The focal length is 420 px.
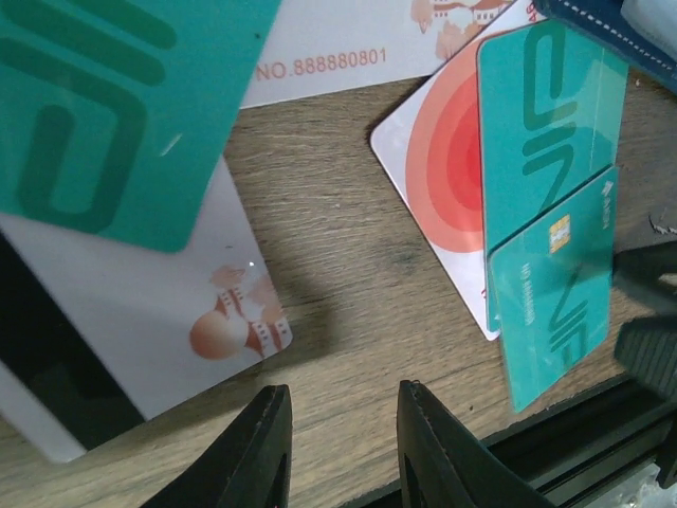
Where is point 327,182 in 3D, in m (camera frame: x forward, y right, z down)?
(0.087, -0.003, -0.016)

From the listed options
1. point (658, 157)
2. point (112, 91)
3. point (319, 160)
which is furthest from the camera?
point (658, 157)

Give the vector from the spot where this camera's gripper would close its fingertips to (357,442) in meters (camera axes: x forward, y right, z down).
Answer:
(0.031, 0.004, 0.022)

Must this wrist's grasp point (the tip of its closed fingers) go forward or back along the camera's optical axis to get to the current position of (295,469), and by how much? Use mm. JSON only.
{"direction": "forward", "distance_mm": 23}

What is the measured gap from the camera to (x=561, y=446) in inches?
8.08

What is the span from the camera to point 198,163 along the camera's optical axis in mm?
73

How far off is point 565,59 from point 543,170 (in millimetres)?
28

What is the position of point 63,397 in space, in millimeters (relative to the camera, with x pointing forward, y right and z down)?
(79, -54, 27)

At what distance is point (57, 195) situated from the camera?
0.212ft

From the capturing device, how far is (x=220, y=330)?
0.291 feet

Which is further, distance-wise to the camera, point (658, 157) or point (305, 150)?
point (658, 157)

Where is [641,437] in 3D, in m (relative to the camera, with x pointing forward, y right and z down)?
(0.246, 0.180, 0.108)

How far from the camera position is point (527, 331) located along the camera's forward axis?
14.3 cm

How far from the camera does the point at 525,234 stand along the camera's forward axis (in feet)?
0.40

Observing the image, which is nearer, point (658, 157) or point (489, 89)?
point (489, 89)

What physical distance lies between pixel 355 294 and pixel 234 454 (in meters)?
0.05

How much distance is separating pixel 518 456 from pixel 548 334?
7.8 cm

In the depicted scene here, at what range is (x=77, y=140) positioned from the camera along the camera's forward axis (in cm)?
6.3

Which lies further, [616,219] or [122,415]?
[616,219]

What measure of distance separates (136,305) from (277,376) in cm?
3.8

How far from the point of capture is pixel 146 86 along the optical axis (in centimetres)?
6.4

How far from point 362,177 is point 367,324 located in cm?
3.9

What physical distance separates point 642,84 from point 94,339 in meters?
0.16

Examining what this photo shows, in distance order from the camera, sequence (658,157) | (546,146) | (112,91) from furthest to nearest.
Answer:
(658,157) > (546,146) > (112,91)

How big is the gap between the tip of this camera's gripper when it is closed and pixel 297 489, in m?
0.04

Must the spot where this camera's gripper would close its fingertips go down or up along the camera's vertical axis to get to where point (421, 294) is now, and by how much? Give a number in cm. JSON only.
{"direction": "up", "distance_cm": 2.5}

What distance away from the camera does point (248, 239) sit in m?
0.08
